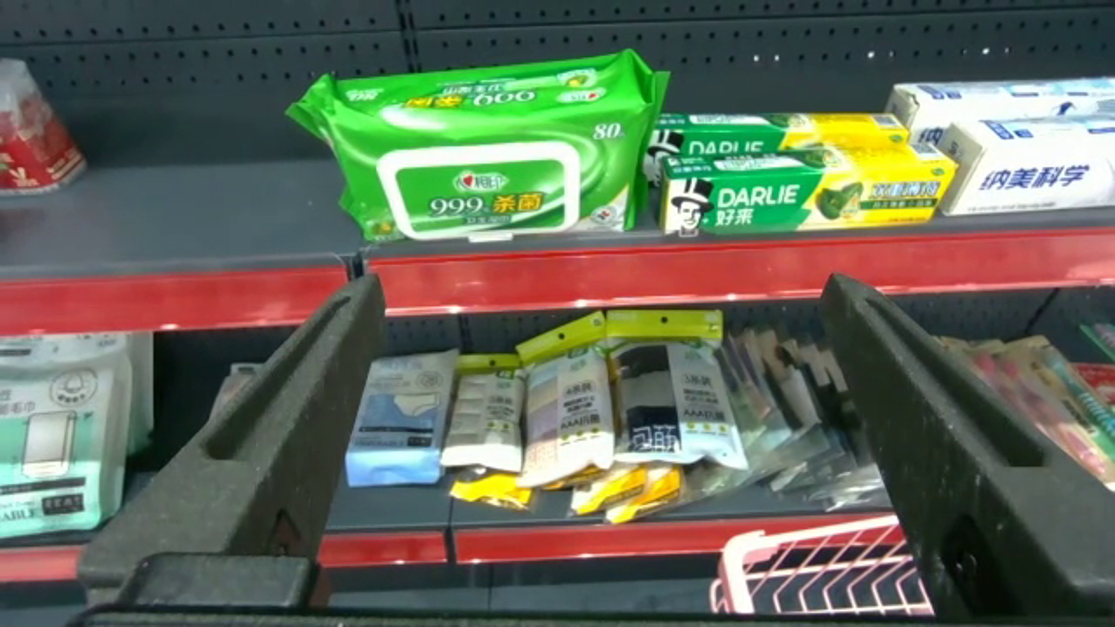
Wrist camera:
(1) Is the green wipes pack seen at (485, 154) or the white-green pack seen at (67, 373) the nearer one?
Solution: The green wipes pack.
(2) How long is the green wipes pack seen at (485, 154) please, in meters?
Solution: Approx. 0.179 meters.
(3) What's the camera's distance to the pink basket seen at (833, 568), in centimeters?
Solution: Approx. 79.9 centimeters.
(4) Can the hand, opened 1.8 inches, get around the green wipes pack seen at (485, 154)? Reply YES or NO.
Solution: NO.
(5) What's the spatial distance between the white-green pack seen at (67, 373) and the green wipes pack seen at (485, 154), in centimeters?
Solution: Approx. 72.0 centimeters.
